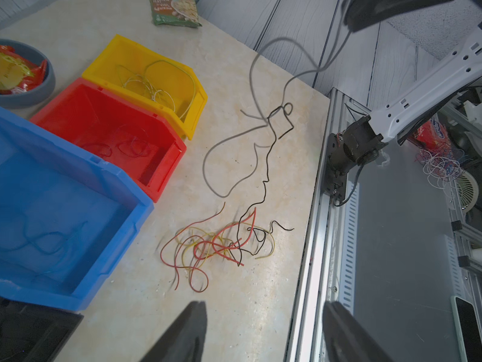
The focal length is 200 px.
**In which direction and by how much should the end effector translate sideways to align with the blue bin at (55, 210) (centimetres)?**
left by 30.7

**find the forward offset of the blue bin at (55, 210) from the fingertips along the approach axis
(Unit: centimetres)**
19.9

